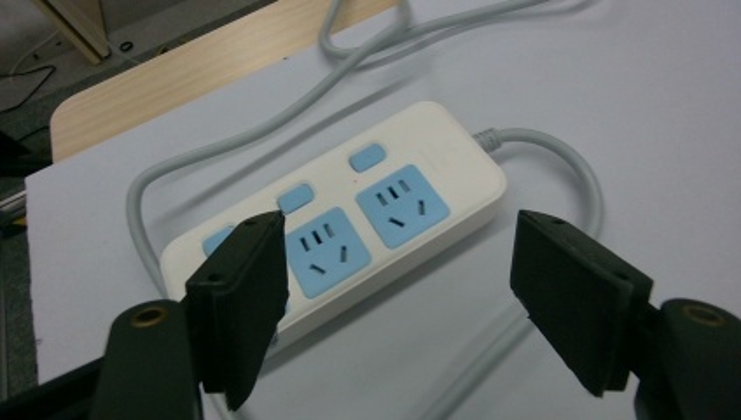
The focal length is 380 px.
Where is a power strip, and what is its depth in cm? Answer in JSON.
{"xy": [350, 210], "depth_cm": 18.3}
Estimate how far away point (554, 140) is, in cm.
20.0
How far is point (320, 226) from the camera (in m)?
0.181
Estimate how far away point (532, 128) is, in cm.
22.3
